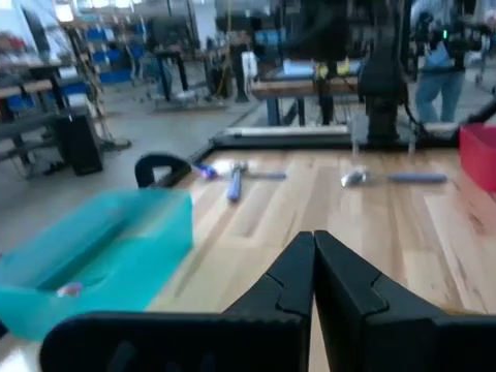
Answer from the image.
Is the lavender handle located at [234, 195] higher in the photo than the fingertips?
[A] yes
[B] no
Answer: A
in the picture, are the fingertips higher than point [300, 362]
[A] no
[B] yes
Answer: B
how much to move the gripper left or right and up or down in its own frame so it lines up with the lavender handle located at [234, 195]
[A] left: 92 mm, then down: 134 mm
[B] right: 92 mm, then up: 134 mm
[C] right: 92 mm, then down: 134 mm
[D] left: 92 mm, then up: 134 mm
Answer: A
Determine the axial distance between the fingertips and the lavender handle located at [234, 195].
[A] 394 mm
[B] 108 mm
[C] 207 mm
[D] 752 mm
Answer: A
